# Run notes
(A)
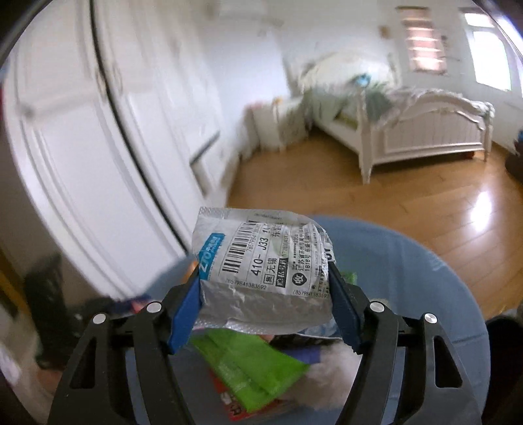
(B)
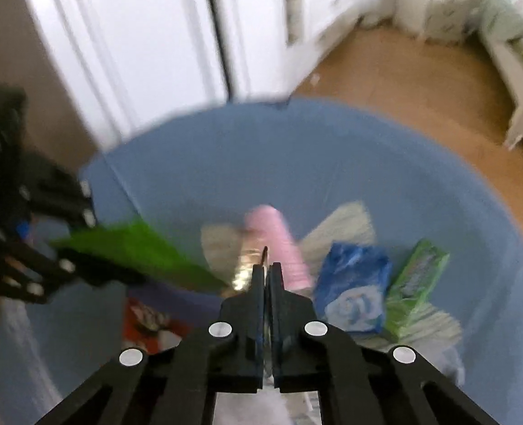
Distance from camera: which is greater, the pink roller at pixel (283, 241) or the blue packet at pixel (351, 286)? pink roller
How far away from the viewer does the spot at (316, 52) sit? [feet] 4
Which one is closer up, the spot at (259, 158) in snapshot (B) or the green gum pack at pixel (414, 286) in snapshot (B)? green gum pack at pixel (414, 286) in snapshot (B)
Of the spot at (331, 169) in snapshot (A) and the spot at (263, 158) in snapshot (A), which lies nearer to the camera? spot at (331, 169) in snapshot (A)
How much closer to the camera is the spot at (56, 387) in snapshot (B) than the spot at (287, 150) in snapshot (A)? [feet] 7
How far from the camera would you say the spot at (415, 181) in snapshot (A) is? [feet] 4
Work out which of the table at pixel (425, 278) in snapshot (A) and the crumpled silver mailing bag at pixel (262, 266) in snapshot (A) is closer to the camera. crumpled silver mailing bag
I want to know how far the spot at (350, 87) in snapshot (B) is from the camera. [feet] 5
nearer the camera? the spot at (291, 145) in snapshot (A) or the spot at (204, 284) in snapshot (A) spot at (204, 284) in snapshot (A)
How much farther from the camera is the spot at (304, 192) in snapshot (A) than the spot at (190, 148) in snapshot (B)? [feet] 4
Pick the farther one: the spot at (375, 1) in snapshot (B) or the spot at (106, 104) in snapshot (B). spot at (375, 1) in snapshot (B)
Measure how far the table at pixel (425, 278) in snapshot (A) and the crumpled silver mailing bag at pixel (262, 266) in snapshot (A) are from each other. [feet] 1
